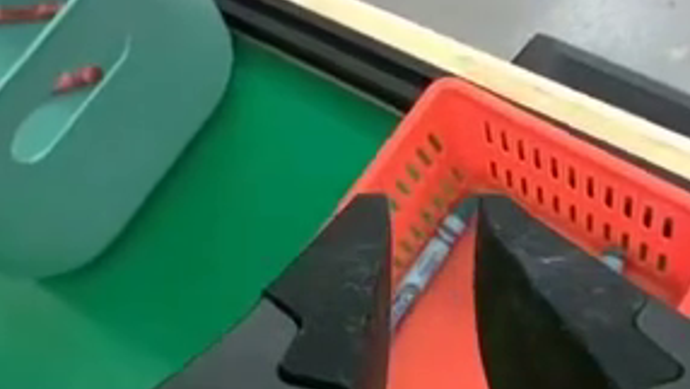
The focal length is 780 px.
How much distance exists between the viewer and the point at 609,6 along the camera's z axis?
4.176 ft

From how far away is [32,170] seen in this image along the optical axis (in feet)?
0.97

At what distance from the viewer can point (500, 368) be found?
3.75 inches

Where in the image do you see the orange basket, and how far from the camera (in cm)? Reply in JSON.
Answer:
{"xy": [572, 199], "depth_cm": 27.4}

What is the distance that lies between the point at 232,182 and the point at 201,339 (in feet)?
0.23

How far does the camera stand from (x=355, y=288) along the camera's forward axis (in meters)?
0.08

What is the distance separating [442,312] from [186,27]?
0.16 meters

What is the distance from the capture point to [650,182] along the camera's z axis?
239mm

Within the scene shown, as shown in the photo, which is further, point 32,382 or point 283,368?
point 32,382

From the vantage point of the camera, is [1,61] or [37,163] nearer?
[37,163]

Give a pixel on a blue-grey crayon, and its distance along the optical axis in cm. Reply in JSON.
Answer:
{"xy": [435, 252], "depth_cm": 30.4}

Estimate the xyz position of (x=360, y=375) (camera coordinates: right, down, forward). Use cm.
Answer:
(0.1, 1.4, 6.5)

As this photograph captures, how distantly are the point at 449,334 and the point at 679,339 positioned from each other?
0.23 m

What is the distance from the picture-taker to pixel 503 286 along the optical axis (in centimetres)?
9.2

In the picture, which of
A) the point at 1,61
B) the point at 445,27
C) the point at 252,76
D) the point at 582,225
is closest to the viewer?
the point at 582,225

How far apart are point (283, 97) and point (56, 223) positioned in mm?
115

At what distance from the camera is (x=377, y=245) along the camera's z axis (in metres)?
0.09

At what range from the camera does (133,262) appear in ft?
1.19

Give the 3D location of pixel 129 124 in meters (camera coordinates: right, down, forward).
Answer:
(-0.089, -0.030, 0.327)
